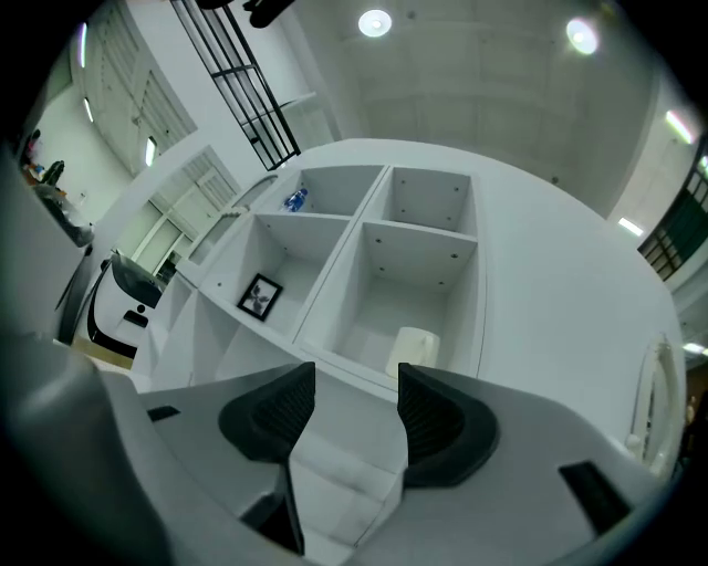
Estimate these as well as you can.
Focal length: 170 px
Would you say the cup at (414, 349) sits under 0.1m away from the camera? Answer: No.
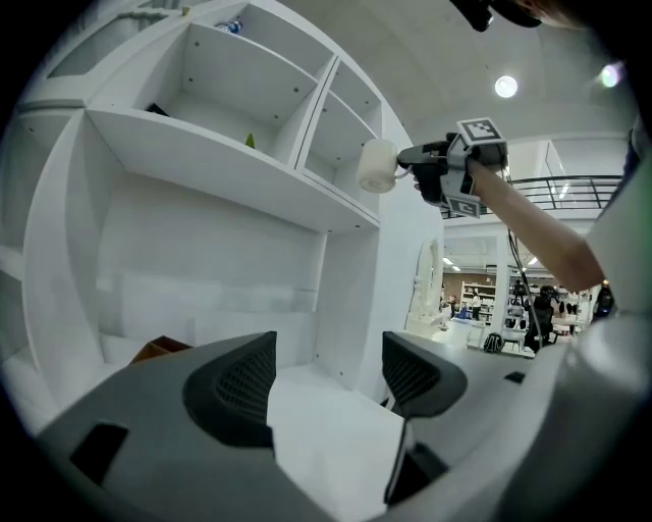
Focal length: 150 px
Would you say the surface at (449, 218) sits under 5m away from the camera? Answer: Yes.
